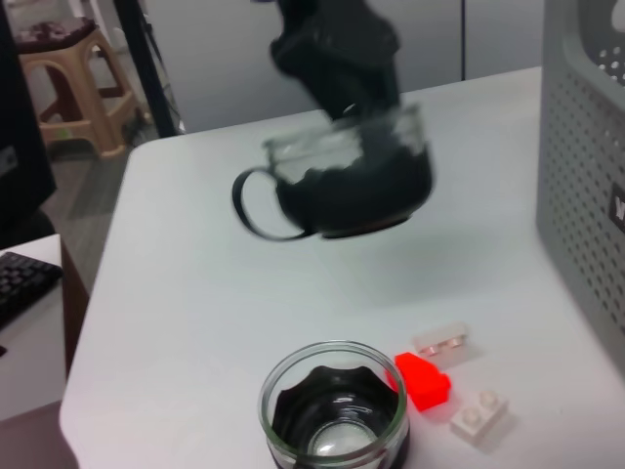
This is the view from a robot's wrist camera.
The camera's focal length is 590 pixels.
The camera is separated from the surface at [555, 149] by 36.3cm.
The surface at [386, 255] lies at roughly 45.6cm from the camera.
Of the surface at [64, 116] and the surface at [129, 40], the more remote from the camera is the surface at [64, 116].
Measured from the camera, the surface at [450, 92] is 67.5cm away.
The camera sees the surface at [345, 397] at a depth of 34.3cm.
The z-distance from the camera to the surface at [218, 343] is 40.9cm.
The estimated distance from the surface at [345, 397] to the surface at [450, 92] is 44.2cm.
